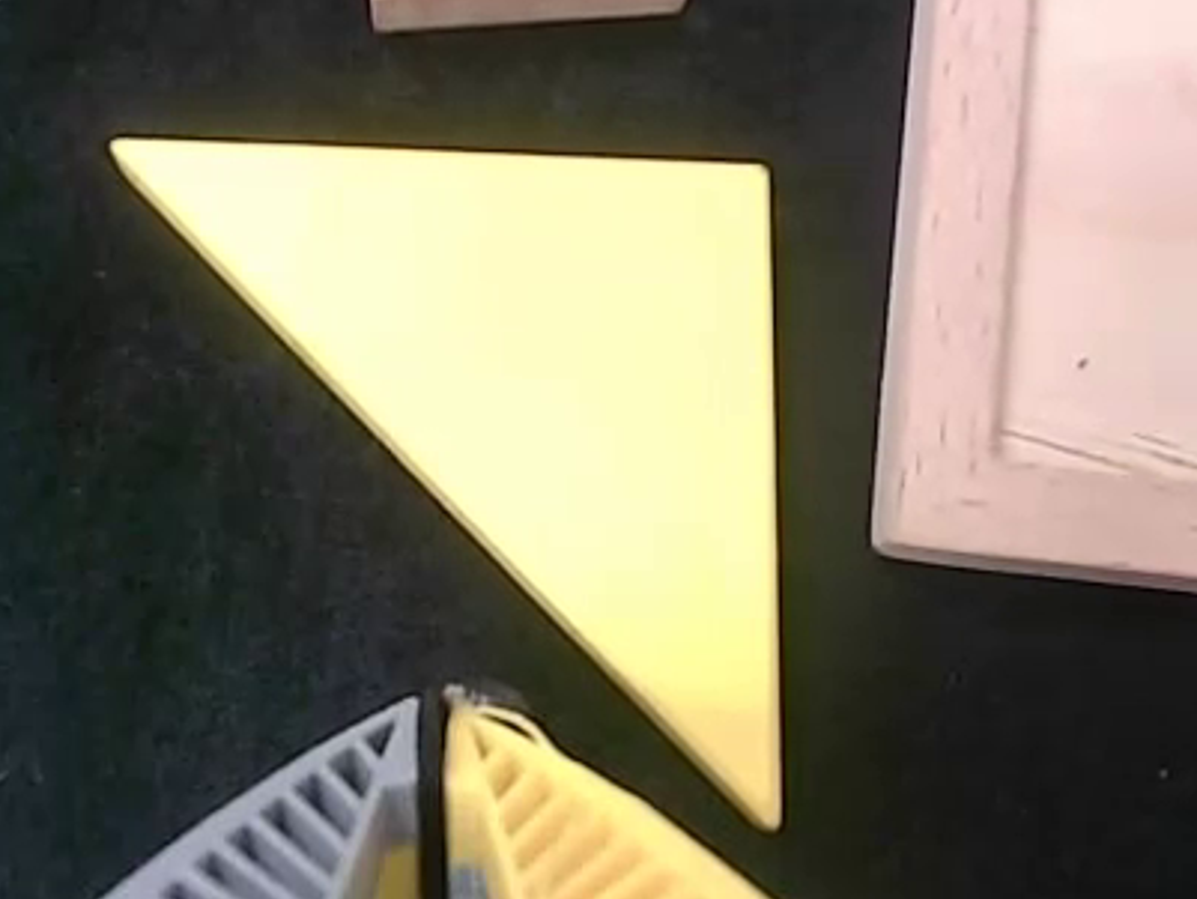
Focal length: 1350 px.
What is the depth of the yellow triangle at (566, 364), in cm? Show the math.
Actual size ≈ 4.9 cm
Endpoints: (434, 493), (766, 170)
Size in the image = sqrt((766 - 434)^2 + (493 - 170)^2) = 463 px
Distance = focal length * actual size / size in the image = 1350 * 4.9 / 463 = 14.3 cm
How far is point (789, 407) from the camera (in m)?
0.143
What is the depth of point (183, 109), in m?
0.145
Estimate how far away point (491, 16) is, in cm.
14.8
